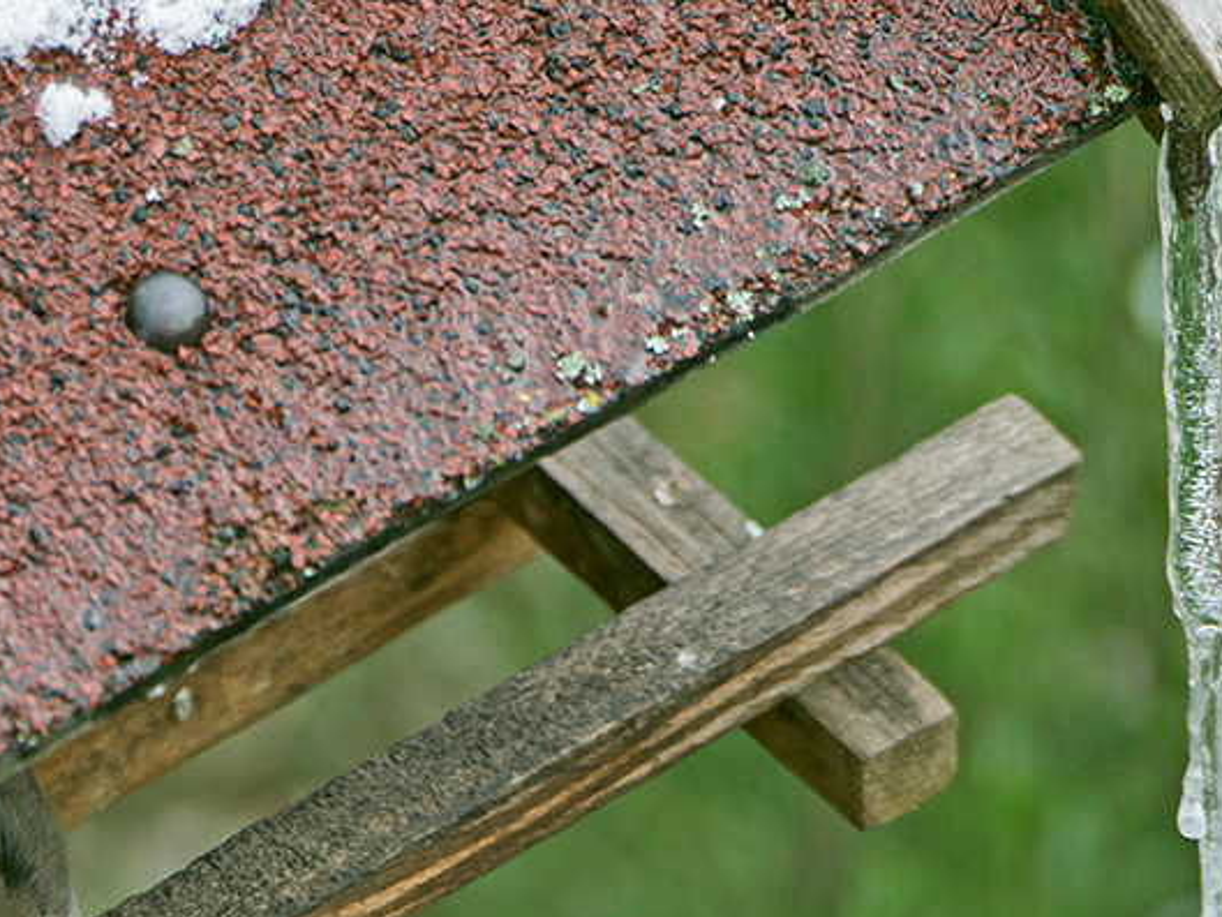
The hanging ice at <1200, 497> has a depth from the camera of 49.2 centimetres.
